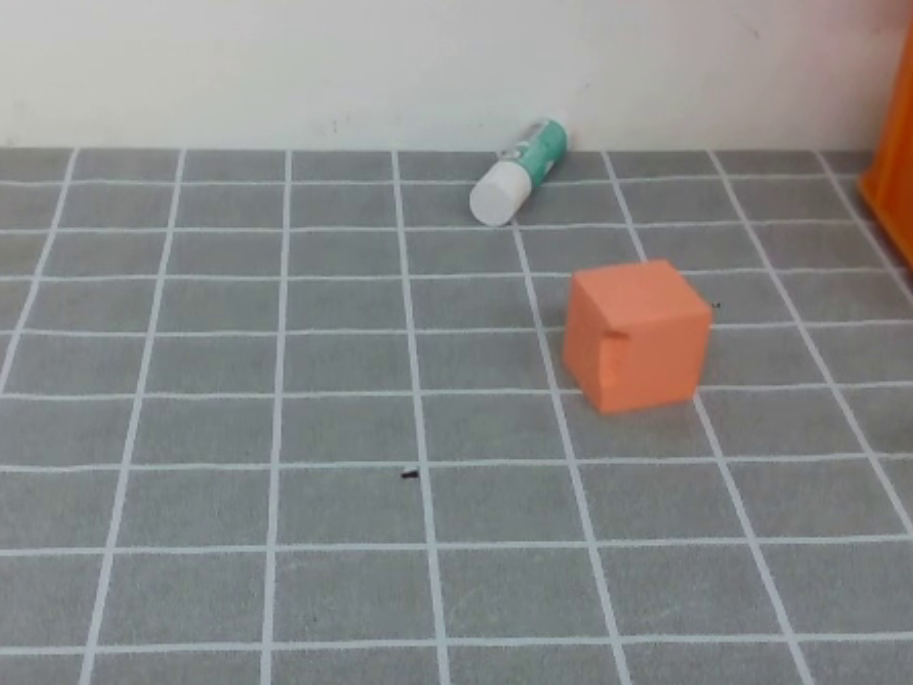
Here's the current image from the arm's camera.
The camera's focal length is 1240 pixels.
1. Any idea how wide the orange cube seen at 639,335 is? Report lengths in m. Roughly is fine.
That'd be about 0.05 metres.
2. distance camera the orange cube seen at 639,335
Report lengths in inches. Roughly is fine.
16 inches, roughly.
